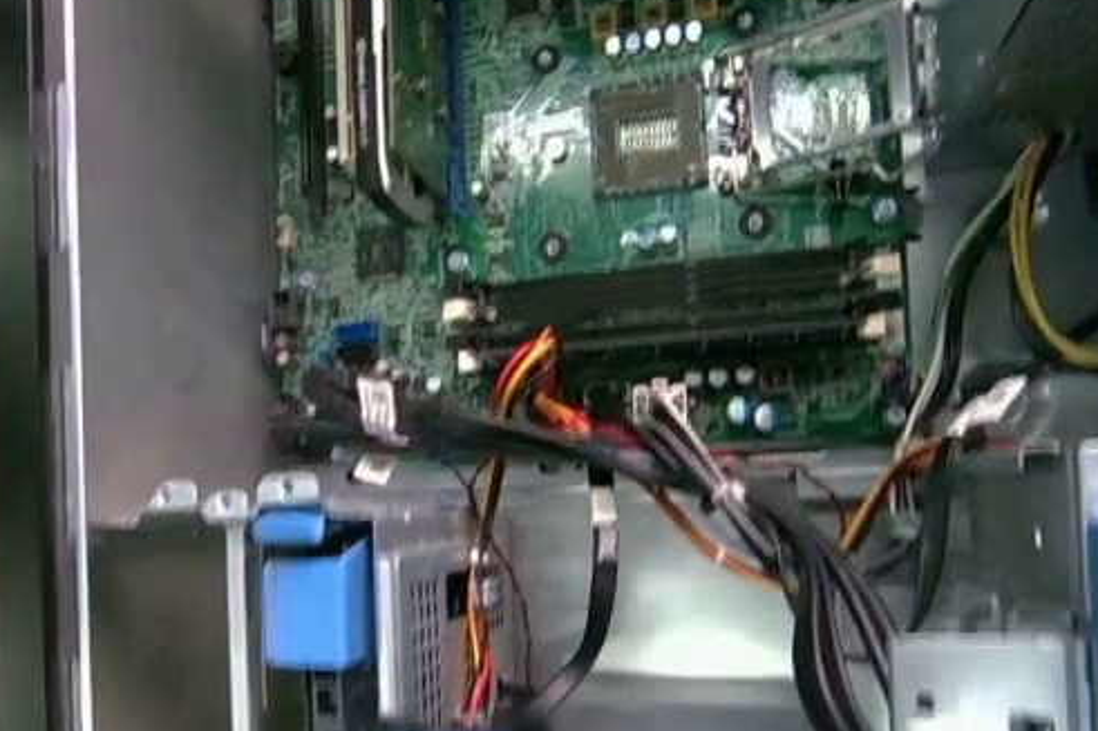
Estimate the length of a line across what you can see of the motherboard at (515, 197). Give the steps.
Real size ≈ 24.5 cm
Opposite edges: (280, 197), (913, 197)
Size in pixels = 913 - 280 = 633 px
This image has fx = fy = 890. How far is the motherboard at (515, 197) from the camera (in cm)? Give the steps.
Distance from the camera = focal length × real size / size in pixels = 890 × 24.5 / 633 = 34.4 cm
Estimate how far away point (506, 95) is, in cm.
35.0
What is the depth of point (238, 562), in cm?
23.2
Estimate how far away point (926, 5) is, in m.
0.285
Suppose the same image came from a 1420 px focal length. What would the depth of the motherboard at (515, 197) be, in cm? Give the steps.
Distance from the camera = focal length × real size / size in pixels = 1420 × 24.5 / 633 = 55.0 cm
